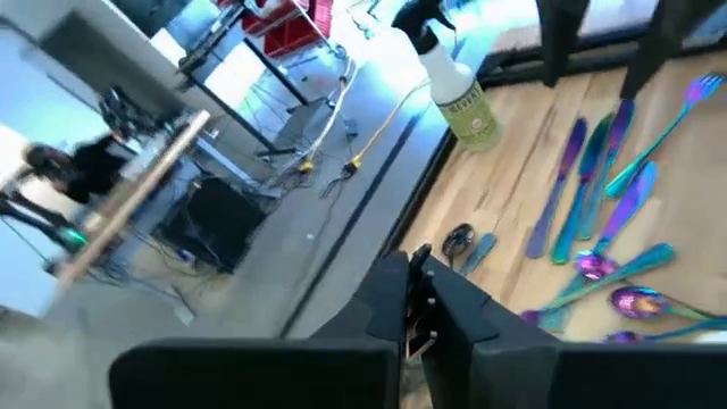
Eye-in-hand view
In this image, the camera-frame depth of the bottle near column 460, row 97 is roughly 0.54 m.
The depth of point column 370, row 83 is 2.94 m.
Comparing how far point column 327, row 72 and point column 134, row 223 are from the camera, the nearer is point column 134, row 223.
